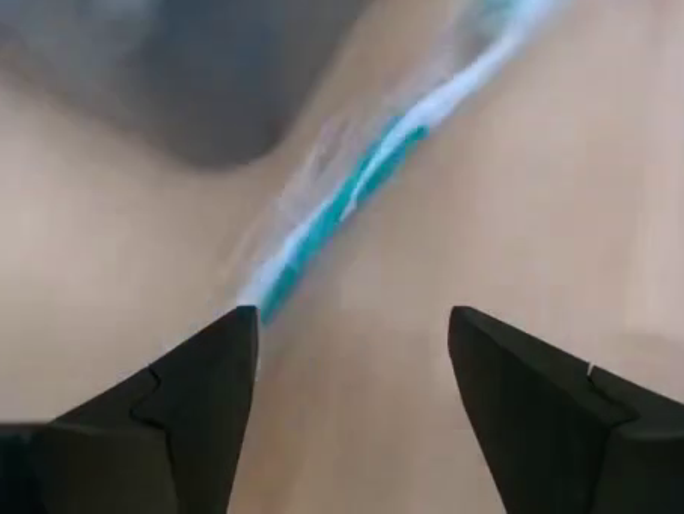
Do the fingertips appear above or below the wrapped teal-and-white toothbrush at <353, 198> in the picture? below
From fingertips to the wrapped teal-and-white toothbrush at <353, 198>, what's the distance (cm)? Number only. 4.1
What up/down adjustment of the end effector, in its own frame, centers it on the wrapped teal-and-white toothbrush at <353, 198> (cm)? 2.2 up
